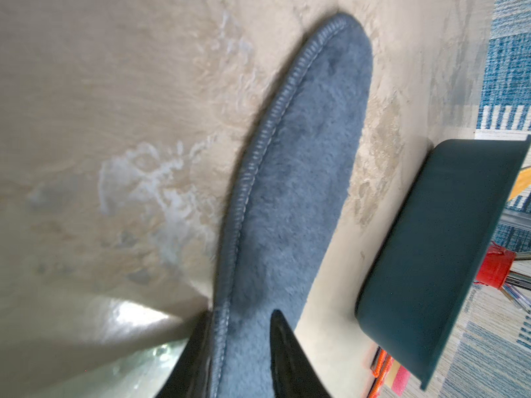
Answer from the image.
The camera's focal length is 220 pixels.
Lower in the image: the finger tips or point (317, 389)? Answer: Point (317, 389).
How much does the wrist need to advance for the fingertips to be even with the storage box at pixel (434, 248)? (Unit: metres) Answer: ~0.091 m.
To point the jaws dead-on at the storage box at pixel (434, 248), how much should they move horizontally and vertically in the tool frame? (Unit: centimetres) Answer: Right 16.8 cm, down 4.0 cm.
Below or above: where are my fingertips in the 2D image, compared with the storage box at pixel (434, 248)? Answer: Below.
